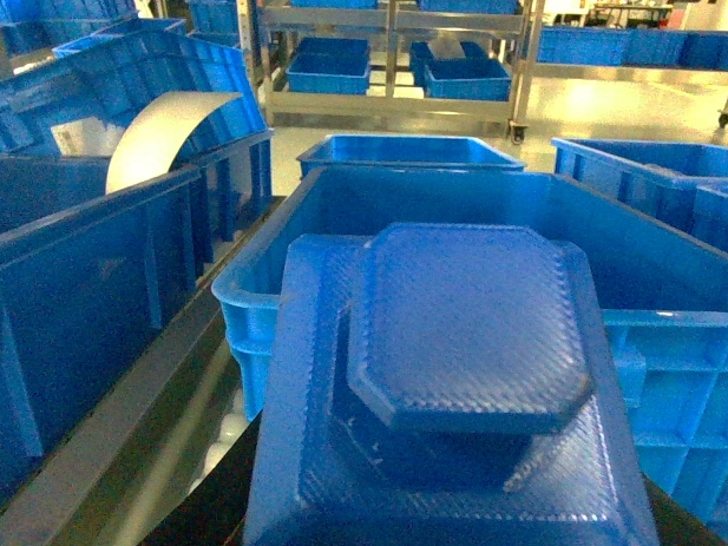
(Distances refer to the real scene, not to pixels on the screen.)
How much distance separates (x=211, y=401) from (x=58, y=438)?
0.115 m

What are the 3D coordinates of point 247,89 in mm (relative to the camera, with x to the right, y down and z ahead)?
(-219, -347, 912)

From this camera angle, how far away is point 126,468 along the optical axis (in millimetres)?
336

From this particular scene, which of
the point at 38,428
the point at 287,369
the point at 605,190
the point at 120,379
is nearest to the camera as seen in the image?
the point at 287,369

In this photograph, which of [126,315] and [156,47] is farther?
[156,47]

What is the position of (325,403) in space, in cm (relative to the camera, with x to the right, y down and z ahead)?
(-0.5, 1.7, 6.0)

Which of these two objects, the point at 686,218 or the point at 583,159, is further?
the point at 583,159

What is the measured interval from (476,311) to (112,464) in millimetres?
341

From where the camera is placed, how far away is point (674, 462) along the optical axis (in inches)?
9.91

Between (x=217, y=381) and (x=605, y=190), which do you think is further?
(x=605, y=190)

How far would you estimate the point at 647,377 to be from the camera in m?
0.234

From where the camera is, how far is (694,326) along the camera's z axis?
21.4 centimetres

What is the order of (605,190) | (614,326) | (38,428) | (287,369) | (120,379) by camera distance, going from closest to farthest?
(287,369), (614,326), (38,428), (120,379), (605,190)

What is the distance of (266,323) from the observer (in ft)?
0.770

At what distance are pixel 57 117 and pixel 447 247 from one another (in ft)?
2.335

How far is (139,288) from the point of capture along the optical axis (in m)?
0.472

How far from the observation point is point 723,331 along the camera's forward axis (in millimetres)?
220

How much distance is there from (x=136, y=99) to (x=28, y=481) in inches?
18.19

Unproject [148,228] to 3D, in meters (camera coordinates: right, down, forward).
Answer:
(-0.209, -0.043, 0.470)

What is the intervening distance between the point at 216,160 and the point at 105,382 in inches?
13.89

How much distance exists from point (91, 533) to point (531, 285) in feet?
1.114

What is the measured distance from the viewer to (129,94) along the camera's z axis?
608 mm

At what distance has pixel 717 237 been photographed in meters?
0.524
